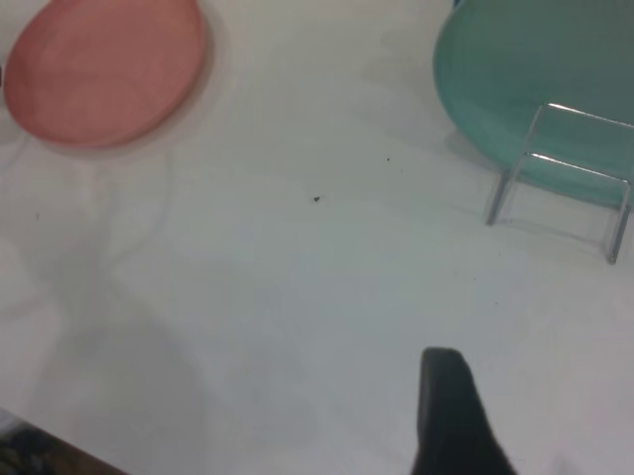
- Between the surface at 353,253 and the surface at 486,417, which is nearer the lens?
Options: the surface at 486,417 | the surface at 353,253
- the surface at 486,417
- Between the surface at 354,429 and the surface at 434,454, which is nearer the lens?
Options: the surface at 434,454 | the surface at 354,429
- the surface at 434,454
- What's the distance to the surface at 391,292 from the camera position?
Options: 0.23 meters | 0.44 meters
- 0.44 meters
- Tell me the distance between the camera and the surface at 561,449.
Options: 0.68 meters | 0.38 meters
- 0.38 meters
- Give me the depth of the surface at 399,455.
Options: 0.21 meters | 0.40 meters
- 0.40 meters
